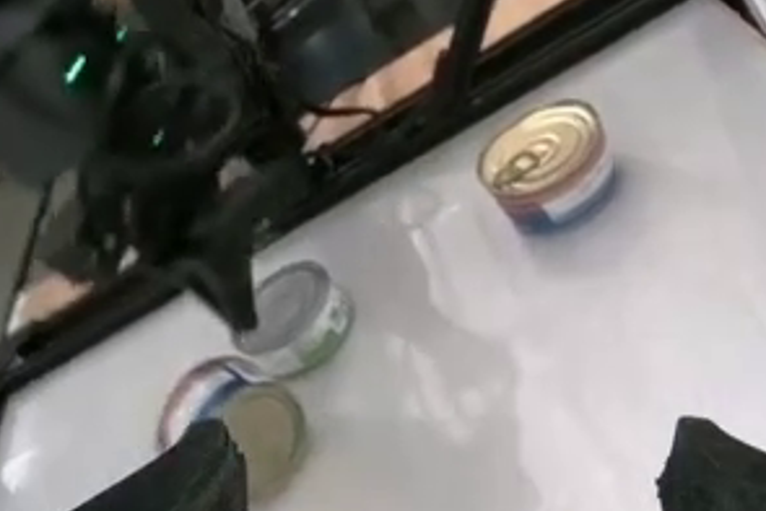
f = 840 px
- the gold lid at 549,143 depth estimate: 55 cm
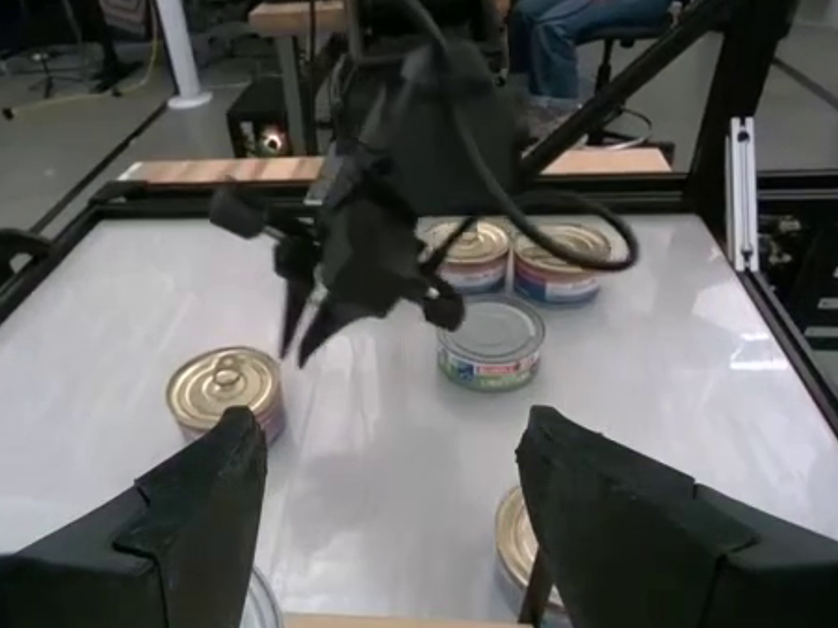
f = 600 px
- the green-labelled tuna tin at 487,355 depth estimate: 47 cm
